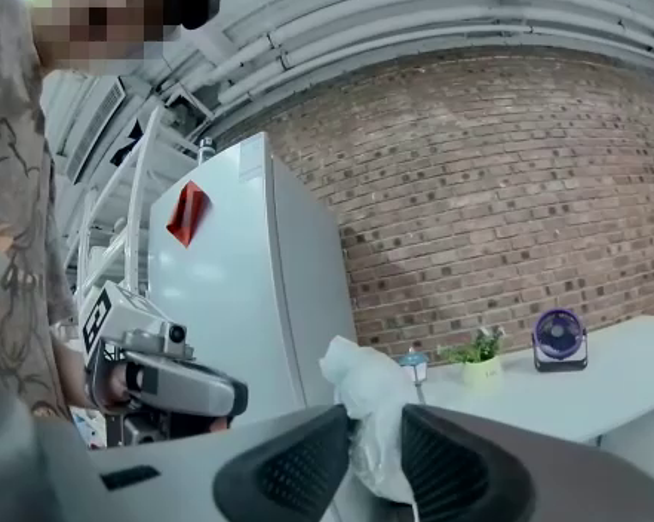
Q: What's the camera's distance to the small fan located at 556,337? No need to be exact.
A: 40 cm
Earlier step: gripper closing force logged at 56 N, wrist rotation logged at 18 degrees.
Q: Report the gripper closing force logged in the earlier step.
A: The gripper closing force was logged at 56 N.
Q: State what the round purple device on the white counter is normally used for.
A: Blowing air to cool people
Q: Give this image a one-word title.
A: Gripping
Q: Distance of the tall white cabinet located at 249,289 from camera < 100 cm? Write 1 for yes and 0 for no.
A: 1
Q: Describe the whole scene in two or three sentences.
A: A gripper with dark, textured jaws holds a crumpled, whitish translucent item in a room with a brick wall and exposed ceiling pipes. A tall white cabinet with a red patch on its front stands near a white counter holding a potted plant, a small lantern-like object and a purple fan. On the left, a person with a blurred face holds another gripper device.
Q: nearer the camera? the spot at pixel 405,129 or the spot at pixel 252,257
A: the spot at pixel 252,257
